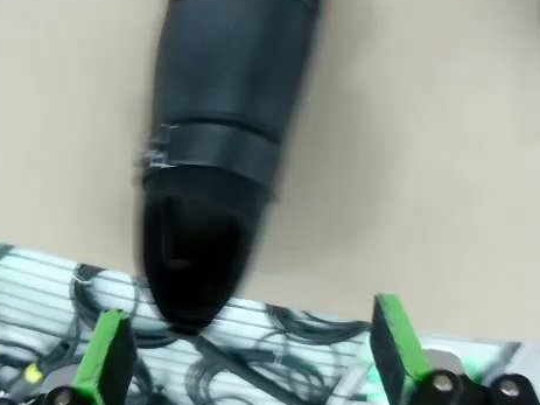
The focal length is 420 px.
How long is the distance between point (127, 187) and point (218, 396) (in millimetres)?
501

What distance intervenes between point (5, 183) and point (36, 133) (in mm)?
63

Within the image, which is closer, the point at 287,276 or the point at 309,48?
the point at 309,48

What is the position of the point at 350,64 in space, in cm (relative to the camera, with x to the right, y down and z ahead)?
(5.2, -8.8, 26.2)

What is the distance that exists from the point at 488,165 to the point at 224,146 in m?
0.210

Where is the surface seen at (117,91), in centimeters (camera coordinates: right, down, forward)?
(-10.3, -7.6, 27.1)

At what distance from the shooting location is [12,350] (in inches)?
24.97

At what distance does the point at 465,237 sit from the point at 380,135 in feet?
0.401

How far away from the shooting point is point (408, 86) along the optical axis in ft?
0.878

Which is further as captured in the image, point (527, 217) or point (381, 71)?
point (527, 217)

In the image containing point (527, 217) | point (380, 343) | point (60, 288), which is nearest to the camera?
point (380, 343)

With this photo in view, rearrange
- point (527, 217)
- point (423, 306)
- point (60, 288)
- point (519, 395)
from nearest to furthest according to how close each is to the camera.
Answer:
point (519, 395) < point (527, 217) < point (423, 306) < point (60, 288)

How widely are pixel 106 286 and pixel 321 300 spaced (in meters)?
0.330

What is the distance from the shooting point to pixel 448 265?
13.54 inches

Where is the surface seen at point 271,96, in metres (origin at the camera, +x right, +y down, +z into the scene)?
(0.001, -0.053, 0.210)

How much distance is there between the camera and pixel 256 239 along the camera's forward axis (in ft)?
0.774

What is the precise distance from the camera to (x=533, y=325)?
0.386 metres

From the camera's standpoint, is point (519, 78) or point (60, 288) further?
point (60, 288)

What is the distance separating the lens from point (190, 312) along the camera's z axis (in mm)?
249

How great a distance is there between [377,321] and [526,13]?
245 mm

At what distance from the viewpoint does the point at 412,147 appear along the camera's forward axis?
29.0 cm

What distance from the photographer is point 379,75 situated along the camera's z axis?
10.40 inches

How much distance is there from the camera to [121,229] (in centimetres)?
32.9
